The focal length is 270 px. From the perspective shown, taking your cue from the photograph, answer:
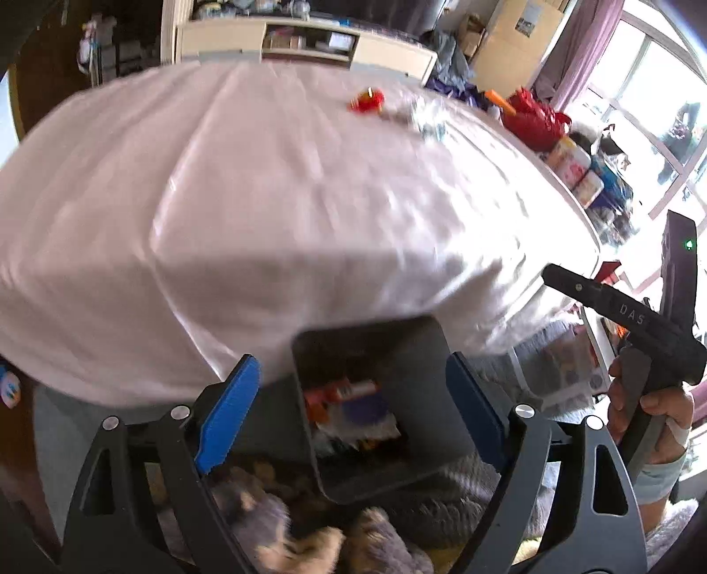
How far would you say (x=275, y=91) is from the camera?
29.1cm

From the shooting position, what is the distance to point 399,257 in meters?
0.187

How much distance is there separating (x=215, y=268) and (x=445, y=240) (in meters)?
0.163

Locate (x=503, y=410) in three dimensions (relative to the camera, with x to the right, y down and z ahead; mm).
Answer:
(47, 40, 70)

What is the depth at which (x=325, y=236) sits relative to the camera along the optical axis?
0.552 feet

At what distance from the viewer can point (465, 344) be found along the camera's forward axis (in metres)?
0.426

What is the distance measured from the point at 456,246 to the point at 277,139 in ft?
0.600

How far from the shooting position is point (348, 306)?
0.240 meters

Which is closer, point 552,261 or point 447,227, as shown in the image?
point 447,227

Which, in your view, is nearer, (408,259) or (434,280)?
(408,259)

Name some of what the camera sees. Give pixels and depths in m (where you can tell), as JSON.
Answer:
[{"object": "pink tablecloth", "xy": [274, 198], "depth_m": 0.174}, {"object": "dark grey bin", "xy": [423, 397], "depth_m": 0.373}, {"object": "low cabinet", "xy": [305, 41]}, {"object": "red bag", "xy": [533, 117], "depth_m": 0.454}, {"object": "fuzzy rug", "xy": [376, 539]}, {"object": "red scrap", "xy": [367, 101], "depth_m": 0.300}]

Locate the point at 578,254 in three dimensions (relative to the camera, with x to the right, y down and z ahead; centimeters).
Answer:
(31.8, -4.3, 28.7)

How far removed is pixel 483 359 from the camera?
607mm

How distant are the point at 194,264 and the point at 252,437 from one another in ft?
1.152

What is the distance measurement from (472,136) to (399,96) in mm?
156

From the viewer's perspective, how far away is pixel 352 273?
0.619 feet

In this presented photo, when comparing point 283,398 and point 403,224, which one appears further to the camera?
point 283,398

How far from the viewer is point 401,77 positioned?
1.268 metres
